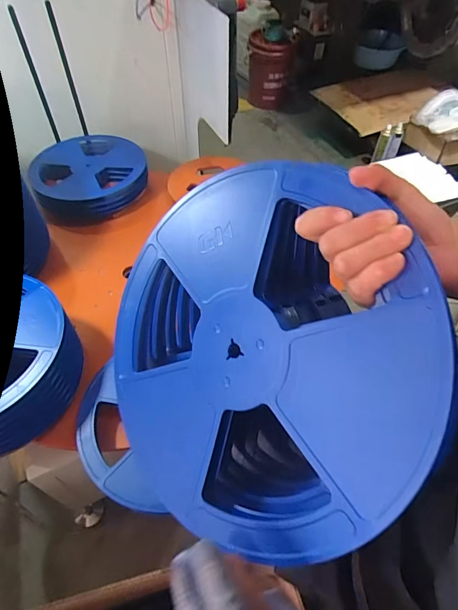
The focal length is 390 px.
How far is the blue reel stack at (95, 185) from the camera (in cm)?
107.0
